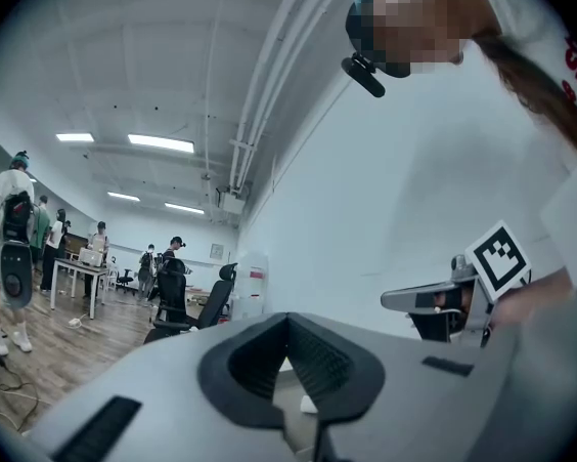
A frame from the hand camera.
2.1 m — is the point at (159, 186) closer than that to the camera? No.
Depth check: is the point at (230, 275) in front of the point at (187, 171) from the camera's point of view? Yes.
Quick check: how far is the point at (260, 304) from the point at (187, 171)? 3.73 m.
Please tell me the depth of the point at (255, 214) as seen from the camera. 2.73 m.
